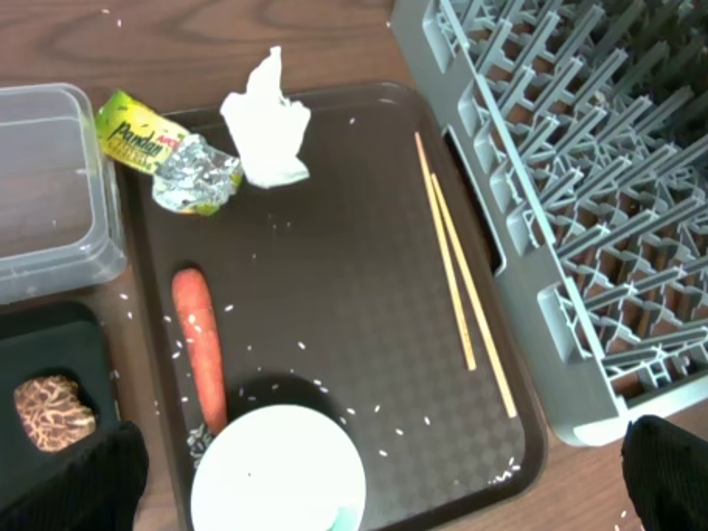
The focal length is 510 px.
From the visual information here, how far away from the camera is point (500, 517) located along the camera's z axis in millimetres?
413

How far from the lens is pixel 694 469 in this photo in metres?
0.072

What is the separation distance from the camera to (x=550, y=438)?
43.8 cm

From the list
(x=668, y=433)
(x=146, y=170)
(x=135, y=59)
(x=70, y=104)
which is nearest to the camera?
(x=668, y=433)

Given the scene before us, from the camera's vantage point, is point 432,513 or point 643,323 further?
point 643,323

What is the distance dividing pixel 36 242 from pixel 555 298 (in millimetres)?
431

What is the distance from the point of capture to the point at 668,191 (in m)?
0.516

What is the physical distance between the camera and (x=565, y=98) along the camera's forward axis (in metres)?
0.527

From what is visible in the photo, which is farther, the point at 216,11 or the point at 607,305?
the point at 216,11

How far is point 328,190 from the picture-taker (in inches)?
18.88

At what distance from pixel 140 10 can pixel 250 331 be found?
0.347 m

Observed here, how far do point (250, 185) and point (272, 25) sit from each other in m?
0.188

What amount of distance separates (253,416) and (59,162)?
0.278 meters

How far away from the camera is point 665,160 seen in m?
0.492

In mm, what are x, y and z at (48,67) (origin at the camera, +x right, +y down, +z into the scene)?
(-284, -185, 485)

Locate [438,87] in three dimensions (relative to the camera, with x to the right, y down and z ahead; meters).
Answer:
(0.083, -0.174, 0.487)

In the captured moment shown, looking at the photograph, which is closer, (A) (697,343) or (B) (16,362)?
(B) (16,362)

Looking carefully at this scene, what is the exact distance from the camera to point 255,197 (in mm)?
468

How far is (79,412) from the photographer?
378 millimetres

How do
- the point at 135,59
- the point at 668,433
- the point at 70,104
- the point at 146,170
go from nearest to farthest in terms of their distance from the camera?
the point at 668,433 → the point at 70,104 → the point at 146,170 → the point at 135,59

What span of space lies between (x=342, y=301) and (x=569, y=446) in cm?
24.1

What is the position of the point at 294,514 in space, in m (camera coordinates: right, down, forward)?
(-0.045, 0.190, 0.386)

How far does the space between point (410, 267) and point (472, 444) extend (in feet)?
0.539
